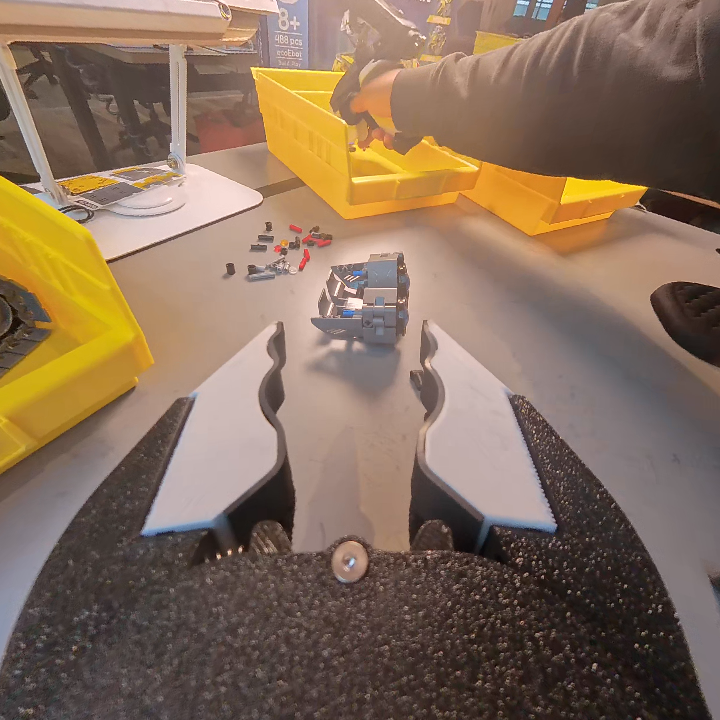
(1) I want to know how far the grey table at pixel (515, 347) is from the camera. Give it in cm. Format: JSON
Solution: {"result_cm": 27.9}
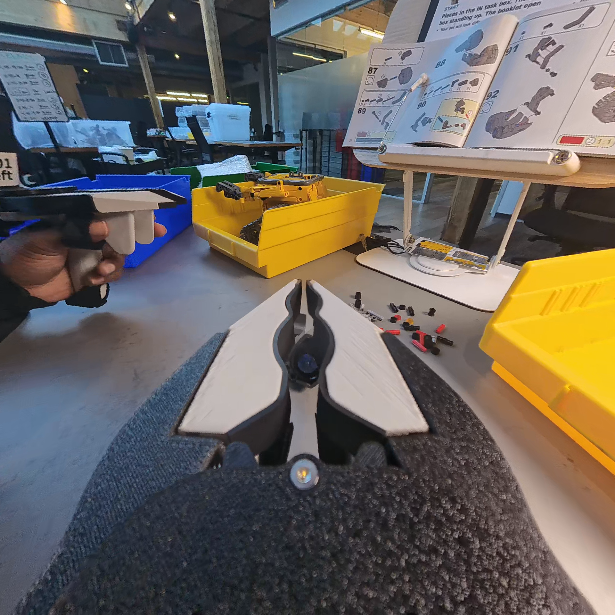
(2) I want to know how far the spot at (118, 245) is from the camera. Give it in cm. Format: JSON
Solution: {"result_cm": 25.6}
